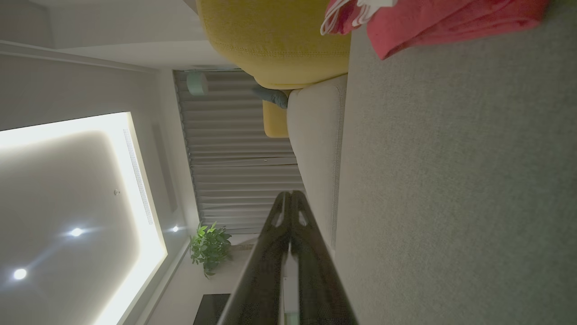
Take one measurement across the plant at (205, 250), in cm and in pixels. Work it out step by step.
Physical span ~ 73.4 cm
Endpoints: (193, 263), (225, 230)
Span in pixels = sqrt((225 - 193)**2 + (263 - 230)**2) = 46 px
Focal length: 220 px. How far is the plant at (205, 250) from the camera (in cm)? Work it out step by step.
Distance = focal length * physical span / span in pixels = 220 * 73.4 / 46 = 351.0 cm
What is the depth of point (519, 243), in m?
0.109
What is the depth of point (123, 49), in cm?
181.0
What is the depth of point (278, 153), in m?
3.919
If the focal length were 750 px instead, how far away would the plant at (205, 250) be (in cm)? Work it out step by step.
Distance = focal length * physical span / span in pixels = 750 * 73.4 / 46 = 1196.7 cm
